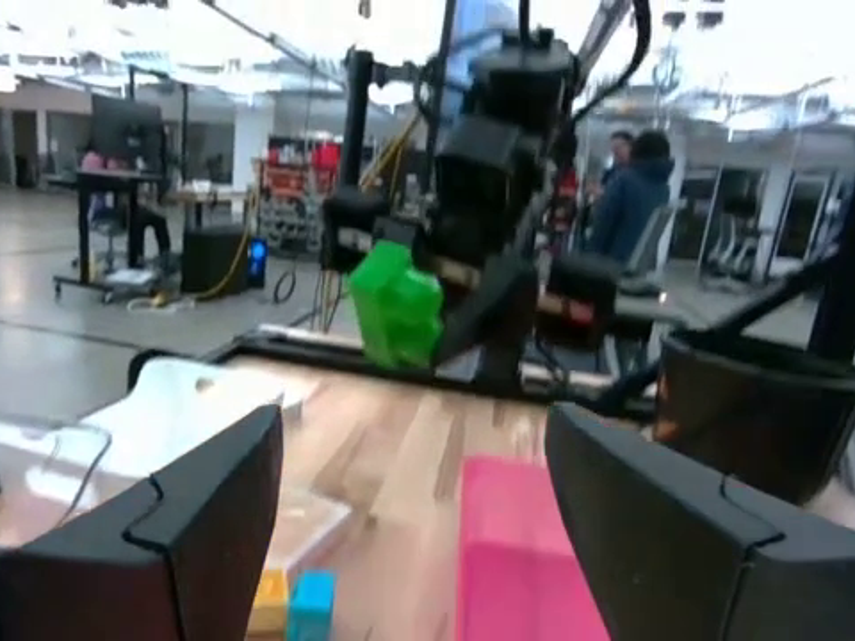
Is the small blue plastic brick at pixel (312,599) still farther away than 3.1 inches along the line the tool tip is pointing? Yes.
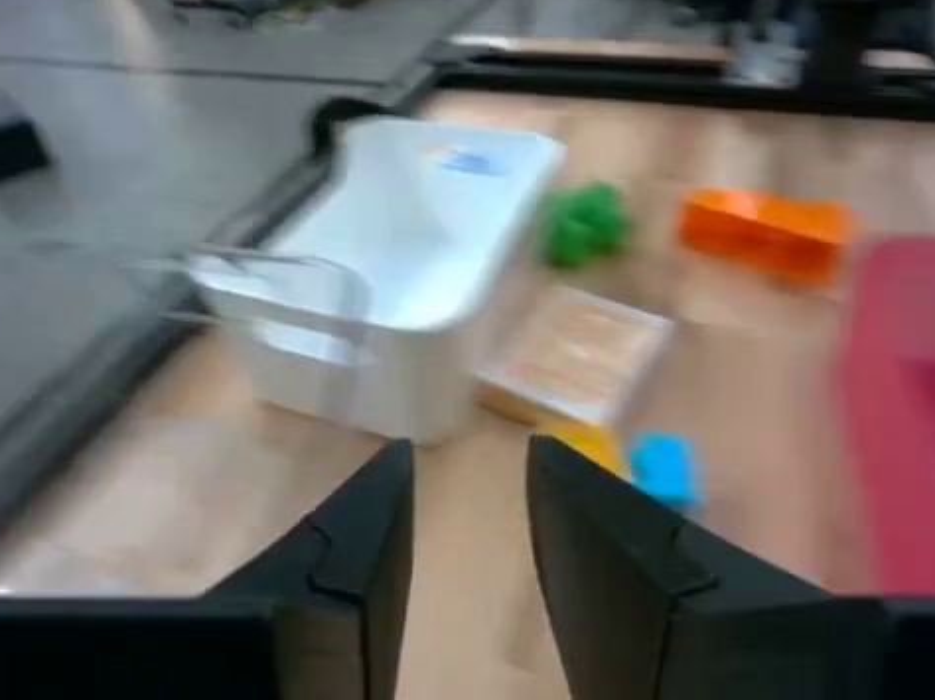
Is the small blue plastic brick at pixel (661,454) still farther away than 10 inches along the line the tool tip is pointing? No.
